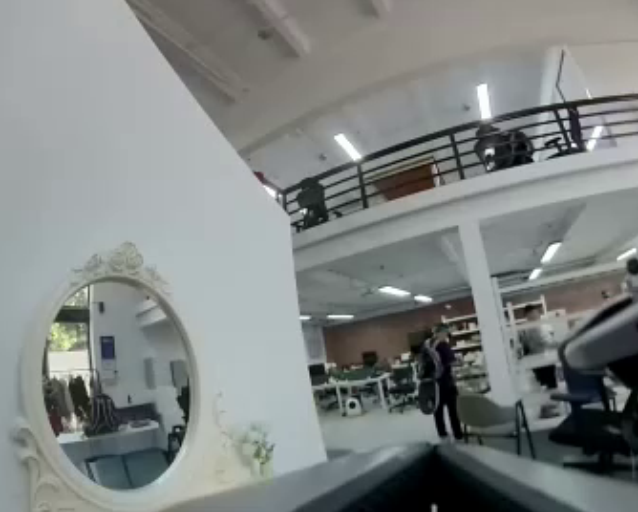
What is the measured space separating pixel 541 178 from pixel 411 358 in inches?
178.60

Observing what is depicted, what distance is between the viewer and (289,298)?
1621 mm

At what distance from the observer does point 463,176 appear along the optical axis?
130.66 inches

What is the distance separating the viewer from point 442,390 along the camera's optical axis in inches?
126.23

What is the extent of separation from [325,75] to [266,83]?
47.35 inches

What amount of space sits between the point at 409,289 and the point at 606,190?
13.227 ft

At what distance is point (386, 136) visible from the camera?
642.9 cm

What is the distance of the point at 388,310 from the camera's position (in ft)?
20.264

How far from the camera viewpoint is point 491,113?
534.2 centimetres

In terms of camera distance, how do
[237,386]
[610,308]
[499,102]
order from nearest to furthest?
[610,308] < [237,386] < [499,102]

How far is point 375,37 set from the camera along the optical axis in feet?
14.272

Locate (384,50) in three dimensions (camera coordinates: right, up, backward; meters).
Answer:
(0.835, 3.401, -4.307)

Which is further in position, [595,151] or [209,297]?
[595,151]

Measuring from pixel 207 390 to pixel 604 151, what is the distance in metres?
4.212

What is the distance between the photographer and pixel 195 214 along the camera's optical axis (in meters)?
1.192

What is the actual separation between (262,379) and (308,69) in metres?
5.318

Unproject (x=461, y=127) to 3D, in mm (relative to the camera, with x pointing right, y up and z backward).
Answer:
(1839, 1882, -3590)

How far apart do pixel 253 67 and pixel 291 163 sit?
2397 mm

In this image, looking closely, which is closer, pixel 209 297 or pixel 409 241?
pixel 209 297

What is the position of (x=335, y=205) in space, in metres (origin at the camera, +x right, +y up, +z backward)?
(0.225, 0.757, -4.418)

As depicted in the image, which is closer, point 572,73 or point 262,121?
point 572,73

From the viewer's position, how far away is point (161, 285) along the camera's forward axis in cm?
97.4

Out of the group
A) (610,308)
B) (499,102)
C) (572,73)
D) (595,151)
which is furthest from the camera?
(499,102)
